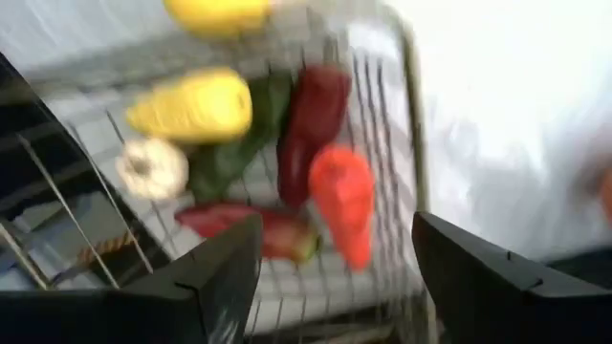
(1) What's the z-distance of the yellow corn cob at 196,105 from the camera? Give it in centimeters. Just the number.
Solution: 16.6
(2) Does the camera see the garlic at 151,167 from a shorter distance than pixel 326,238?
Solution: yes
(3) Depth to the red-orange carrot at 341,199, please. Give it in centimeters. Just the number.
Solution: 19.5
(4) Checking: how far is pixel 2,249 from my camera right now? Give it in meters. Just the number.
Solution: 0.265
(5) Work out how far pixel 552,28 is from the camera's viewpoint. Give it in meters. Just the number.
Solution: 0.182
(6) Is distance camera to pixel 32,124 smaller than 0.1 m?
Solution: no
